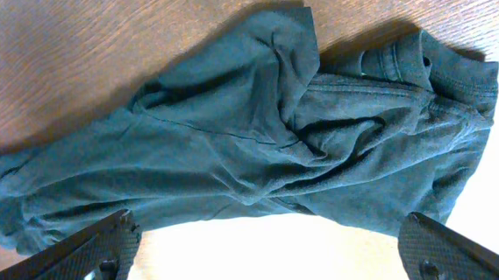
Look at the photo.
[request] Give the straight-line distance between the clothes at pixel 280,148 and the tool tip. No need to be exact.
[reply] approximately 0.13 meters
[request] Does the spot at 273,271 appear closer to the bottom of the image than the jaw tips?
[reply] yes
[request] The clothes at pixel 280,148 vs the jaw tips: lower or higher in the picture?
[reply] higher
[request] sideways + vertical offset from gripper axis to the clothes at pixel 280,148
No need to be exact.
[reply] right 0.01 meters / down 0.04 meters
